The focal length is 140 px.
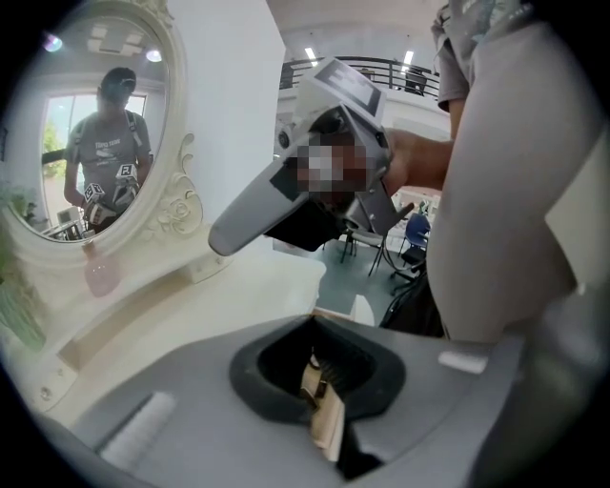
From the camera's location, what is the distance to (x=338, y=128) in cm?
10.5

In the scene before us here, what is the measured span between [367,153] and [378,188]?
0.118 ft

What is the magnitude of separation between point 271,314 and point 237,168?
61.0 centimetres

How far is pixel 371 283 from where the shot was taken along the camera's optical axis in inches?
66.97

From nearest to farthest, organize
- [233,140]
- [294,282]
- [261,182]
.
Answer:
[261,182] < [294,282] < [233,140]

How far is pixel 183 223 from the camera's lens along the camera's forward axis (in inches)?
14.14

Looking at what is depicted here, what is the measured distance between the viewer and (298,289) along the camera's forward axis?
1.284 ft

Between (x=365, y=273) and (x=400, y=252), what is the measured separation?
1.189 meters

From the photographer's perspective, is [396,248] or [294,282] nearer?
[294,282]

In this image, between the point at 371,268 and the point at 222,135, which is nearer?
the point at 222,135

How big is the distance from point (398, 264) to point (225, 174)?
2.560 m

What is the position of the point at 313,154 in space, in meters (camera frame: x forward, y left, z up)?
(0.101, -0.003, 0.069)

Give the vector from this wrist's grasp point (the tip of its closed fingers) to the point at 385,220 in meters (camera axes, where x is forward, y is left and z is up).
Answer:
(0.020, -0.067, 0.076)

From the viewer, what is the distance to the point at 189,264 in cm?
31.3

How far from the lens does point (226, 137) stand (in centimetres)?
44.3

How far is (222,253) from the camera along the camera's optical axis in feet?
0.362

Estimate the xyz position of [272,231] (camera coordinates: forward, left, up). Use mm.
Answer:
(133, 35, 12)

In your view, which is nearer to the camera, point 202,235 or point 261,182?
point 261,182

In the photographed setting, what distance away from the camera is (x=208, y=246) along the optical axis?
36.4 cm

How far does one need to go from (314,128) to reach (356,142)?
3.7cm

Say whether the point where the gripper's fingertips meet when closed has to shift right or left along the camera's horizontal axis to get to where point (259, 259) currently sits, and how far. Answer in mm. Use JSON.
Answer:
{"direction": "left", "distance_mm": 188}

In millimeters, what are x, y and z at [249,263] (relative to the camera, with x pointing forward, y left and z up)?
(477, 209, -71)

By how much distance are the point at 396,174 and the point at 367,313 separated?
0.368 m

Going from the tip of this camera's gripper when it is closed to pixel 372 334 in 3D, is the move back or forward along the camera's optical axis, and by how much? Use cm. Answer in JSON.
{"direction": "back", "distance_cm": 5.4}

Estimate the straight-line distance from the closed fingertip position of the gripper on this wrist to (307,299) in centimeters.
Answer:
26.5

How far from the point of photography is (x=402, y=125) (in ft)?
5.777

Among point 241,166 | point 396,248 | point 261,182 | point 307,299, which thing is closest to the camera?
point 261,182
